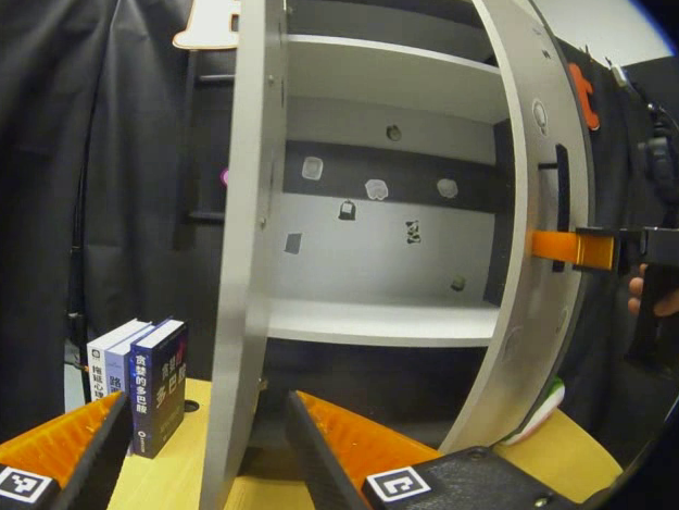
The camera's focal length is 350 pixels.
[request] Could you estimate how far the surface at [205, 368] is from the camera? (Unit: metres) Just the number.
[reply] 0.771
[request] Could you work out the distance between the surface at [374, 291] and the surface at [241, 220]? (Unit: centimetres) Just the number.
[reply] 58.1
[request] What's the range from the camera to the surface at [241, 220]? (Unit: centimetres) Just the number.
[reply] 15.5
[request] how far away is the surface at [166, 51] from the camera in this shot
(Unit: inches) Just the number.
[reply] 24.7
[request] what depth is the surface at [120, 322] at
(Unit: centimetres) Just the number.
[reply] 66.3
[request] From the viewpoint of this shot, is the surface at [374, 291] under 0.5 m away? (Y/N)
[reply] N
